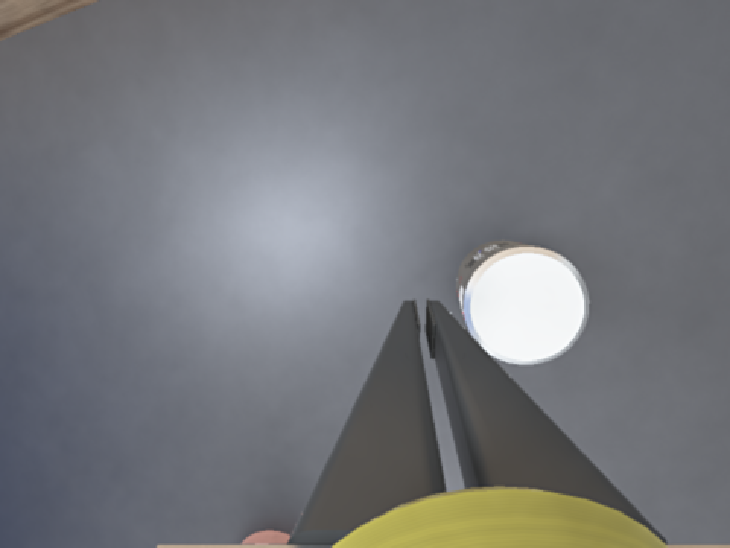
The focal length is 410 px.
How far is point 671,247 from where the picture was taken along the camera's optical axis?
0.327 metres

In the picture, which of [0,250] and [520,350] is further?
[0,250]

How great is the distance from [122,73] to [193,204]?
138 mm

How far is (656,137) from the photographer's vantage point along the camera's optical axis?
31.9cm

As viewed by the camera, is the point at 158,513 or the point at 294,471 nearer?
the point at 294,471

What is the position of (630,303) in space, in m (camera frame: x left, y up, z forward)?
(-0.222, -0.025, 0.337)

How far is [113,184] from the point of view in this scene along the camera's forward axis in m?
0.407

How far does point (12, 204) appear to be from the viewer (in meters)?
0.429

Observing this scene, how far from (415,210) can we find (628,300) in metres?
0.193

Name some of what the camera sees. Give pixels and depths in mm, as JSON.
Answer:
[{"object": "can", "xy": [522, 302], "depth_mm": 246}]

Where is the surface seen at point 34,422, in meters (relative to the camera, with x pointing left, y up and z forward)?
(0.359, -0.161, 0.458)

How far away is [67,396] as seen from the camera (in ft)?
1.463

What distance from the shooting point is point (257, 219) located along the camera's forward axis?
38.5 cm

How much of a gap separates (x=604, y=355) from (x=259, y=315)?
0.311 metres

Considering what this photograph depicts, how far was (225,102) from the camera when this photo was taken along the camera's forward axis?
37.7 cm

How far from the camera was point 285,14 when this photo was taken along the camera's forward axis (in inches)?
14.13

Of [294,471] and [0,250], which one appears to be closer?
[294,471]

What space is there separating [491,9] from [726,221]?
252 millimetres
